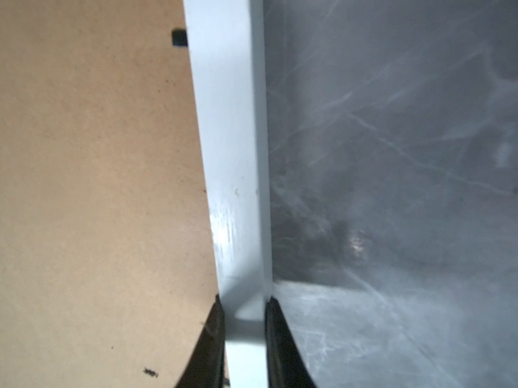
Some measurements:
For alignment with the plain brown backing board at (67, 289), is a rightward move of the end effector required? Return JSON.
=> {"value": false}
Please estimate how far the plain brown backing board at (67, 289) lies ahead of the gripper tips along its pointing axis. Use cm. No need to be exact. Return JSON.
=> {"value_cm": 4}
